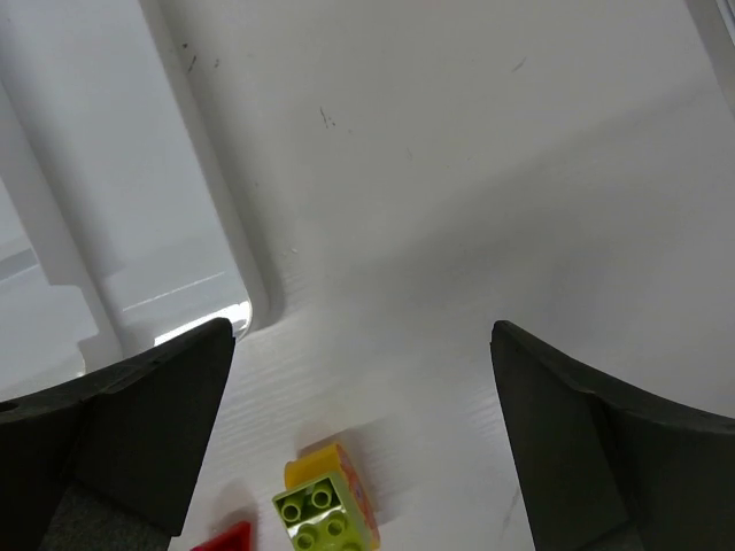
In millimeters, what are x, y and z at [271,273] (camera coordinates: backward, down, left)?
(-270, 1, 63)

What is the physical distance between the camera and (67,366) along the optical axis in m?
0.27

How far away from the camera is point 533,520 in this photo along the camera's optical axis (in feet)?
0.36

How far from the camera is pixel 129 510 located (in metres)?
0.09

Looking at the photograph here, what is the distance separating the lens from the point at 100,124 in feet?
0.87

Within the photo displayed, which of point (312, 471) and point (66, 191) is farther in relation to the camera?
point (66, 191)

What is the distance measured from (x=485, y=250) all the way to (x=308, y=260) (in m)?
0.11

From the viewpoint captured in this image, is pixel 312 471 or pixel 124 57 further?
pixel 124 57

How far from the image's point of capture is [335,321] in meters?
0.27

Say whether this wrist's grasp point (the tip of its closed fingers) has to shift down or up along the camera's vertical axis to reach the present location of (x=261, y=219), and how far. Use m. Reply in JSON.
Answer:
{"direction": "up", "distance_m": 0.050}

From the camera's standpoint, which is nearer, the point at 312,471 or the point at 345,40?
the point at 312,471

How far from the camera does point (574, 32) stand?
273 millimetres

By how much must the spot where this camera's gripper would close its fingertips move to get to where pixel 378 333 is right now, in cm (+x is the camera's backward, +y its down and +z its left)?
(-12.4, 1.8, -0.6)

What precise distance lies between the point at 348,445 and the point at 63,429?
221 millimetres

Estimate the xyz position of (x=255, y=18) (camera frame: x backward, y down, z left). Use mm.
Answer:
(-267, -151, 73)

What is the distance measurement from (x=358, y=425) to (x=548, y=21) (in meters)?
0.27

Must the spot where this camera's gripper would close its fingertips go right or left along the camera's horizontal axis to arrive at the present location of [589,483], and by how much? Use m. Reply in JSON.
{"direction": "right", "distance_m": 0.044}

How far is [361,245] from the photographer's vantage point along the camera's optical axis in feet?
0.89

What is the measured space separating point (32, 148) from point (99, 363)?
132 millimetres

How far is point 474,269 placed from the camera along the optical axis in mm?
274

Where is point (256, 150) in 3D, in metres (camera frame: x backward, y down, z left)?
(-0.268, -0.072, 0.072)

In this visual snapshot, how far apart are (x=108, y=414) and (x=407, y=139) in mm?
227

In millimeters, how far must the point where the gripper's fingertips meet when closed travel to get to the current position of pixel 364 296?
123

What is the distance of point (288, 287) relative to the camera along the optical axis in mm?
271

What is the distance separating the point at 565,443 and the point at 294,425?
21.1cm
